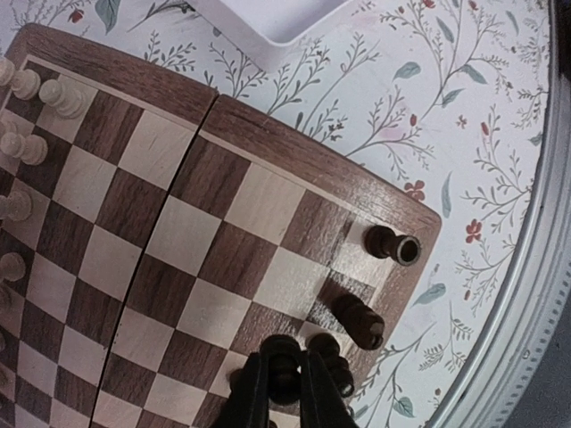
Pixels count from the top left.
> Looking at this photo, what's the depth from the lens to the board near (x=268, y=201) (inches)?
around 5.7 inches
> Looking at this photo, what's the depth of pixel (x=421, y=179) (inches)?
around 7.3 inches
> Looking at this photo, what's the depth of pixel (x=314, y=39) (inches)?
around 6.6 inches
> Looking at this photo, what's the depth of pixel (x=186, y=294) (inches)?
around 5.5 inches
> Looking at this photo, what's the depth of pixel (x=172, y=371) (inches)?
around 5.5 inches
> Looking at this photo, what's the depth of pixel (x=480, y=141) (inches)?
around 7.6 inches
